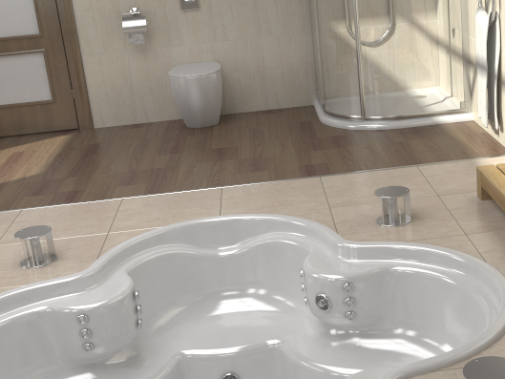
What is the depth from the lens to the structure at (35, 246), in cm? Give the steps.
Edge pixels: (31, 226), (39, 266)
Actual size across the line of sight ≈ 17.1 cm
Apparent size = √((39 − 31)² + (266 − 226)²) = 41 px
Focal length ≈ 850 px
Depth = focal length × actual size ÷ apparent size = 850 × 17.1 ÷ 41 = 354.5 cm
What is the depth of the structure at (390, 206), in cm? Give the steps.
Edge pixels: (392, 185), (392, 226)
Actual size across the line of sight ≈ 17.2 cm
Apparent size = 226 − 185 = 41 px
Depth = focal length × actual size ÷ apparent size = 850 × 17.2 ÷ 41 = 356.6 cm
